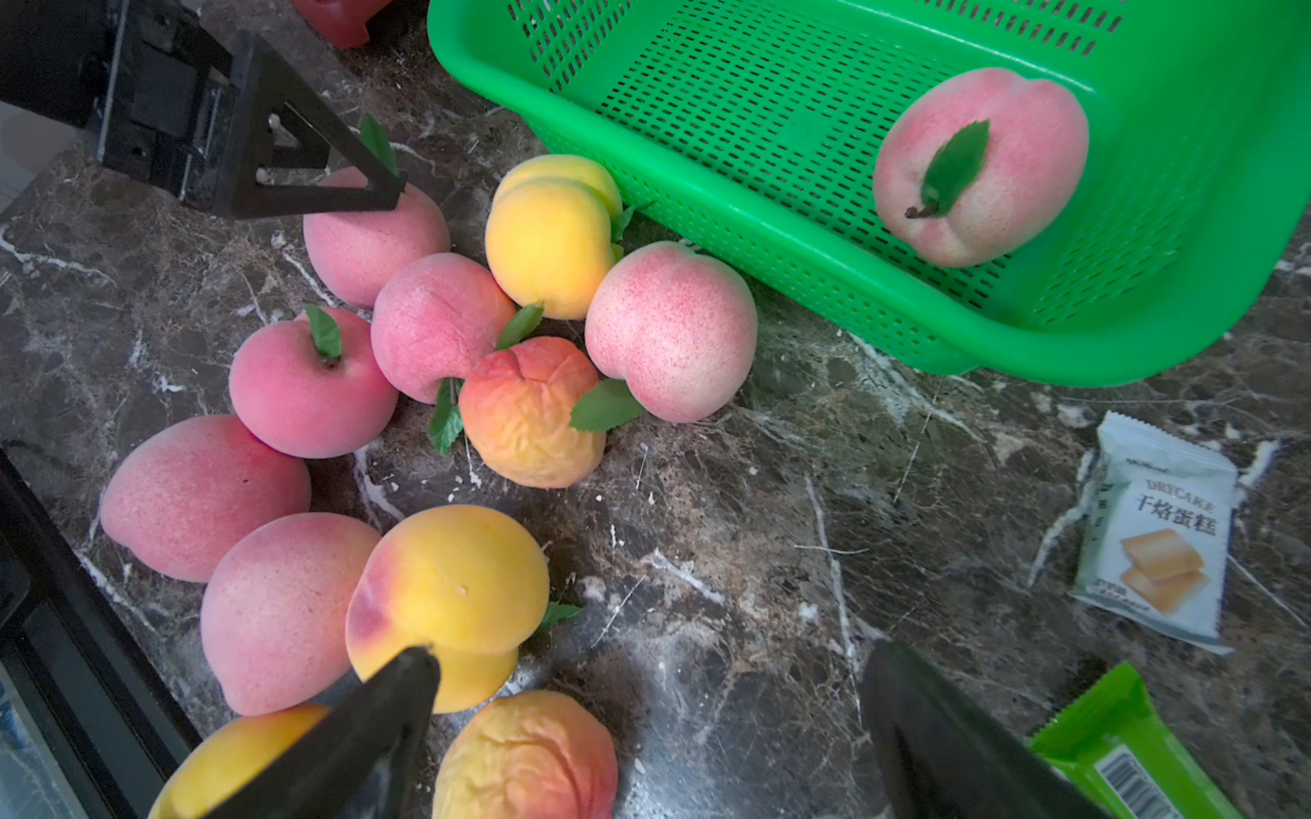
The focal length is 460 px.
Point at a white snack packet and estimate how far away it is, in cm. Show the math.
Position in the image: (1154, 558)
Opposite edges: (1150, 627), (1181, 440)
Apparent span = √((1181 − 1150)² + (627 − 440)²) = 190 px
Physical span ≈ 8.3 cm
Depth = focal length × physical span / apparent span = 460 × 8.3 / 190 = 20.1 cm
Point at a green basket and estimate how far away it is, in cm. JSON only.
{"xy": [735, 106], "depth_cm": 30.8}
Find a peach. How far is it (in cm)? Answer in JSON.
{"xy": [202, 484], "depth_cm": 22.2}
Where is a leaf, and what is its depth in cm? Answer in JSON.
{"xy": [608, 407], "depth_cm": 21.5}
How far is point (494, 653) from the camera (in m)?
0.193
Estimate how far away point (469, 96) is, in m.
0.361
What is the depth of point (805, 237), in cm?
16.8
